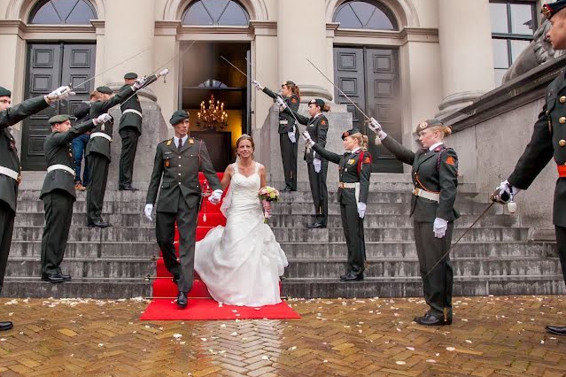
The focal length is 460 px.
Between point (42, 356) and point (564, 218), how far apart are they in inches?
142

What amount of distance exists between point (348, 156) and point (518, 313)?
2.86m

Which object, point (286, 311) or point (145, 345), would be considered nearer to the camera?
point (145, 345)

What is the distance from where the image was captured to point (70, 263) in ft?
20.0

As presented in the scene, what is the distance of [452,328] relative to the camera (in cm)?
435

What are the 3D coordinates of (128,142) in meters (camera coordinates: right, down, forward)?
(-2.92, -0.86, 8.60)

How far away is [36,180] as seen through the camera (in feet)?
33.1

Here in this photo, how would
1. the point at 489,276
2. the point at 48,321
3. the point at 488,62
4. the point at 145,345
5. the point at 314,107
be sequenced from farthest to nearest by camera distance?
the point at 488,62 > the point at 314,107 > the point at 489,276 > the point at 48,321 > the point at 145,345

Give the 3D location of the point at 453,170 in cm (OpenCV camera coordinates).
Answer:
(169, -18, 458)

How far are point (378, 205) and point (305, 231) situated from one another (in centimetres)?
166

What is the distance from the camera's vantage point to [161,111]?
36.3 ft

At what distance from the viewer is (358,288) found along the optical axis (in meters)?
5.92

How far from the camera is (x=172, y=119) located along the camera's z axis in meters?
5.48

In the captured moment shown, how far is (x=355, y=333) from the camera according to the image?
4.14 meters

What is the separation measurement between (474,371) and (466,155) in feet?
25.4

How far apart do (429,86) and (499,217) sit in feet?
18.5

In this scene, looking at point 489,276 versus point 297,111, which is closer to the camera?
point 489,276

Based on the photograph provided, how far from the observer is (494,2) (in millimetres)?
13626

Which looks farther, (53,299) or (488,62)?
(488,62)

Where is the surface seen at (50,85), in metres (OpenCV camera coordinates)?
(-6.20, -2.74, 12.06)

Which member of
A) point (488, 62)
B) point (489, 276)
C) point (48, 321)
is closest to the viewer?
point (48, 321)

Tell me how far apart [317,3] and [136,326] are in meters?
9.58

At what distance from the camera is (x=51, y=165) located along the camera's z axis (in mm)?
6088
